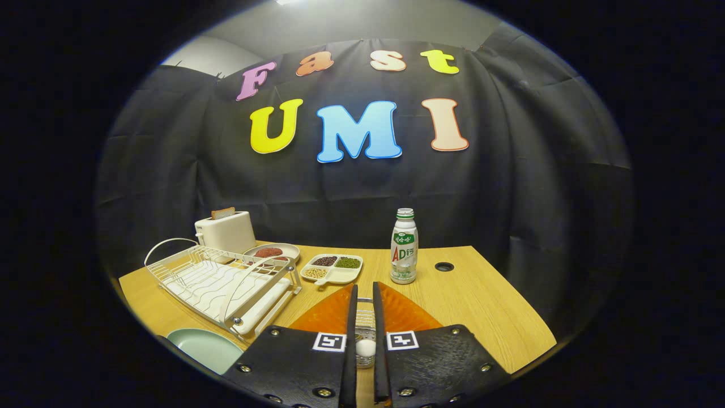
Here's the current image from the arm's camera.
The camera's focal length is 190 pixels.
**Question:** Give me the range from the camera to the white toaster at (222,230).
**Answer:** Maybe 18.2 in.

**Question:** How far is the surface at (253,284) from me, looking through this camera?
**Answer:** 13.8 in or so.

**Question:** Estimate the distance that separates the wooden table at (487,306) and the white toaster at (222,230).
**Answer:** About 29.4 in.

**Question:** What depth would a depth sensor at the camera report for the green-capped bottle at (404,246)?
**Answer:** It's 15.2 in away.

